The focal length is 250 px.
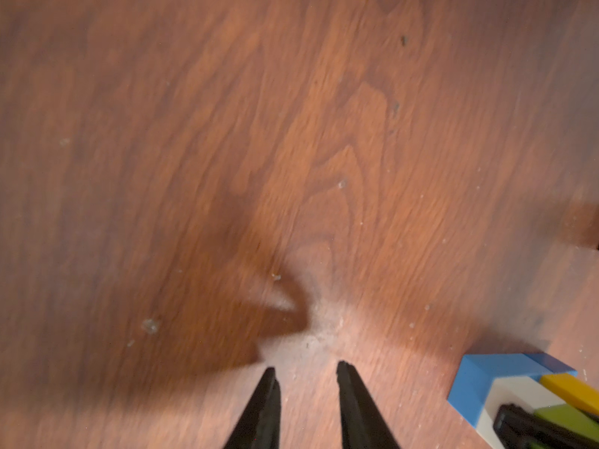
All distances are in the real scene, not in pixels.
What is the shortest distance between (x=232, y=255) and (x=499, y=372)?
162 millimetres

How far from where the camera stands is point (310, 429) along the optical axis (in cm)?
12.1

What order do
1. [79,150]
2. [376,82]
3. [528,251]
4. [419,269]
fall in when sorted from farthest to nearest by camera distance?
[528,251]
[419,269]
[376,82]
[79,150]

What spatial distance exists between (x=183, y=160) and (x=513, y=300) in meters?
0.197

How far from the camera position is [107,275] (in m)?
0.081

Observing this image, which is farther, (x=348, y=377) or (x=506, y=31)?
(x=506, y=31)

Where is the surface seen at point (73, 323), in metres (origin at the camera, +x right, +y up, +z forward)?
(-0.069, -0.029, 0.081)

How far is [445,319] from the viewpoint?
5.30 inches

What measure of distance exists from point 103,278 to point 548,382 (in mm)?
227

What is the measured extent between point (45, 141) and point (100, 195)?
0.055ft

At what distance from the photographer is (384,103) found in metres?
0.097

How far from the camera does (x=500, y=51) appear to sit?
108mm

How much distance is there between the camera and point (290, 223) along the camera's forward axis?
0.095m

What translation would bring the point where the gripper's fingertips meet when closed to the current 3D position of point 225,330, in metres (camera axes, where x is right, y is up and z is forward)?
(-0.033, 0.014, 0.002)

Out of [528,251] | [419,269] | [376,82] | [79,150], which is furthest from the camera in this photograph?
[528,251]

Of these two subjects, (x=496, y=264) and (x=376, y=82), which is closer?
(x=376, y=82)

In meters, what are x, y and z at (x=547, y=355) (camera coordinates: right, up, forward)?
(0.185, -0.091, 0.175)

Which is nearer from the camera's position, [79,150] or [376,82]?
[79,150]

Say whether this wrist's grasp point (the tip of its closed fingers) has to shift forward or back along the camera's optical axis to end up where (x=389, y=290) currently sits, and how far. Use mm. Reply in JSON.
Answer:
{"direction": "forward", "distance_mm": 23}

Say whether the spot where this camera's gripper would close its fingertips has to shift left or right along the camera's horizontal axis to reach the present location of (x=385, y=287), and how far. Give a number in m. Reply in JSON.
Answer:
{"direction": "right", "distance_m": 0.035}

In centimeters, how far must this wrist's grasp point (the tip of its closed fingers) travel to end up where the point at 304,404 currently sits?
3.4

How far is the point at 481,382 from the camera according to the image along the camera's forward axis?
13.4cm

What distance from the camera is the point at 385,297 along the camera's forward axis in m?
0.117

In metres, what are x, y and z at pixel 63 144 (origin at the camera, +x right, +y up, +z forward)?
(-0.063, 0.020, 0.072)

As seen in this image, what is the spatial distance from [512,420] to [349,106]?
158 millimetres

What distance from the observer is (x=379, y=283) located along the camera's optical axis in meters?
0.115
